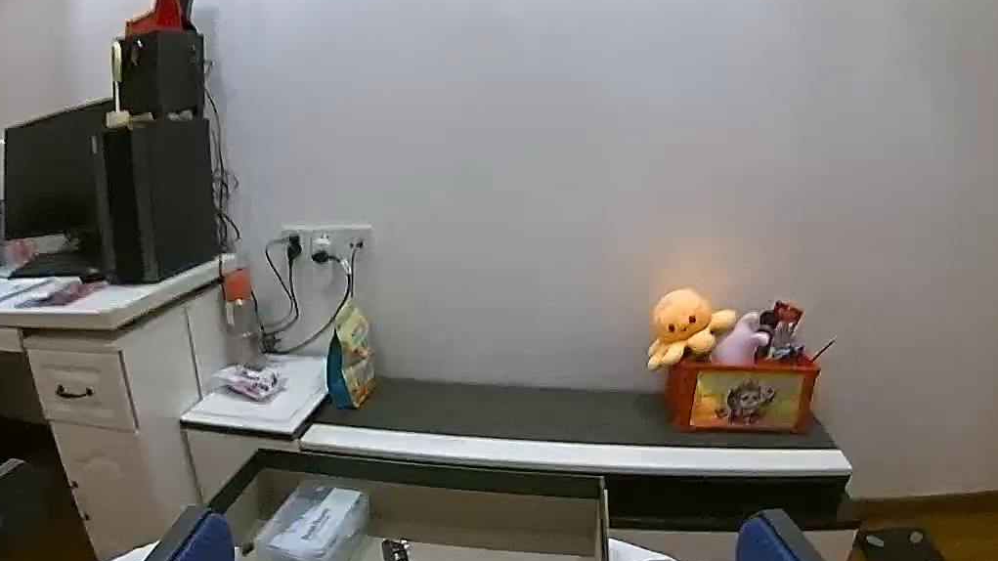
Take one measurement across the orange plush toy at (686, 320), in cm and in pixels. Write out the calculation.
Physical size ≈ 14.7 cm
Endpoints: (677, 289), (697, 355)
Apparent size = √((697 − 677)² + (355 − 289)²) = 69 px
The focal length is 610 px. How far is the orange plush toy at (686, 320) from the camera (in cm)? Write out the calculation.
Distance from the camera = focal length × physical size ÷ apparent size = 610 × 14.7 ÷ 69 = 130.0 cm
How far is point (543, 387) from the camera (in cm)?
148.0
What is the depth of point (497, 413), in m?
1.339
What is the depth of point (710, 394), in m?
1.211
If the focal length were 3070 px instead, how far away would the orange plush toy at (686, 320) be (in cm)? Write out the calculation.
Distance from the camera = focal length × physical size ÷ apparent size = 3070 × 14.7 ÷ 69 = 654.0 cm
